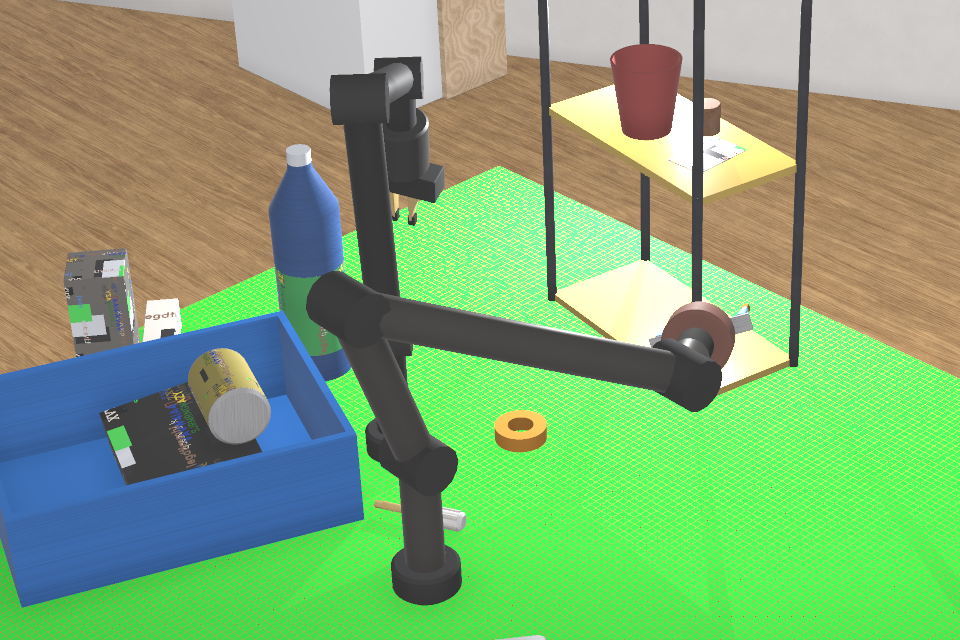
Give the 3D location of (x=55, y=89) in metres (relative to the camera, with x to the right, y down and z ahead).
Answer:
(-1.116, -0.606, 5.590)

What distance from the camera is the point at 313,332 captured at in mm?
2689

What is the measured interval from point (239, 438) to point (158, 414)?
147mm

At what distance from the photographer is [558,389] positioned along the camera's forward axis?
2688 millimetres

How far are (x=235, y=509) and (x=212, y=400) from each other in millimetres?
132

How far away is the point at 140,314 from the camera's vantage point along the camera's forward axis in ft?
14.998

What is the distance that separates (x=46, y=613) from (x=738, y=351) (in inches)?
36.94

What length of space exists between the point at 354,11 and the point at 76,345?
262.9 cm

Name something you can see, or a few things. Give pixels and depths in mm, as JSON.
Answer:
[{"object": "bottle", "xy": [306, 253], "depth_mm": 2630}, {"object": "card", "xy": [712, 154], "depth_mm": 2592}]

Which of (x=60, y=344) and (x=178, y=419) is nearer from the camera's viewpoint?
(x=178, y=419)

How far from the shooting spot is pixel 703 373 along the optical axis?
223.0cm

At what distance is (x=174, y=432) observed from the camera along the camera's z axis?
2.521 m

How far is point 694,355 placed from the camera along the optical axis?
2237 millimetres

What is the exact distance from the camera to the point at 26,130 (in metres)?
5.384

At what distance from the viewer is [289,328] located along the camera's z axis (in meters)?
2.613

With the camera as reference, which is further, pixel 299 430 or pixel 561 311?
pixel 561 311

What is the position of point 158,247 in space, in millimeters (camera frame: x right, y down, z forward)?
(-729, -164, 4825)
